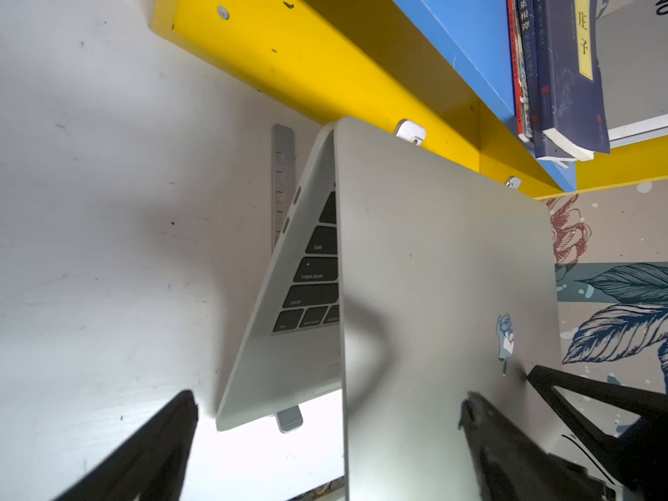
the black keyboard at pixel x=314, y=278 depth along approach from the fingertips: 7.5 centimetres
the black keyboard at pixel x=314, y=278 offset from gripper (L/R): Left: 1.1 centimetres
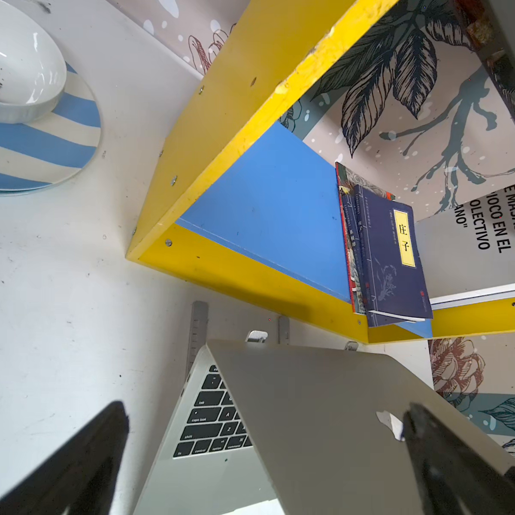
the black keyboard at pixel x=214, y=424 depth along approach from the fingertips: 12.3 centimetres
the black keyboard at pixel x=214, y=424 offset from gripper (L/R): Left: 5.5 centimetres
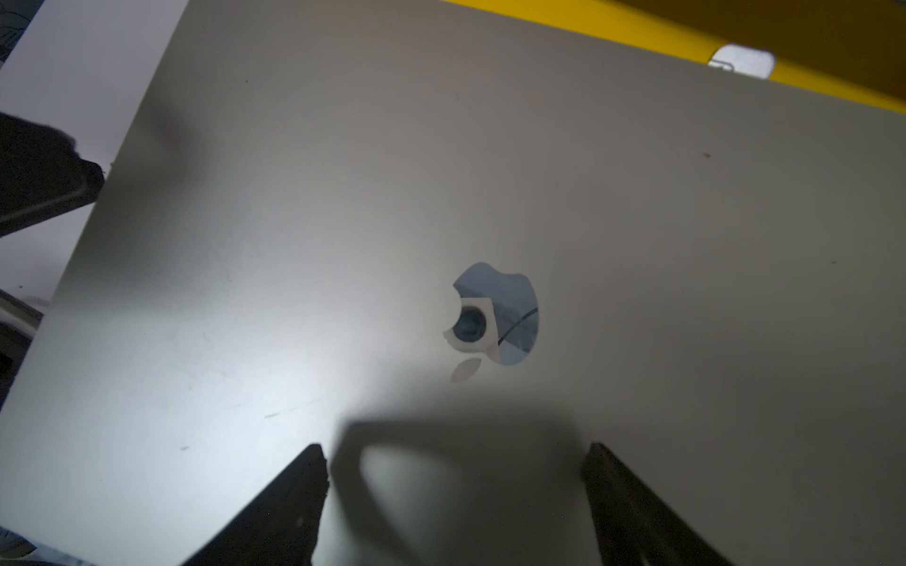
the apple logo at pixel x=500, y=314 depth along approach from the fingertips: 2.6 centimetres
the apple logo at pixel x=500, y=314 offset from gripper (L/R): Right: 1.5 centimetres
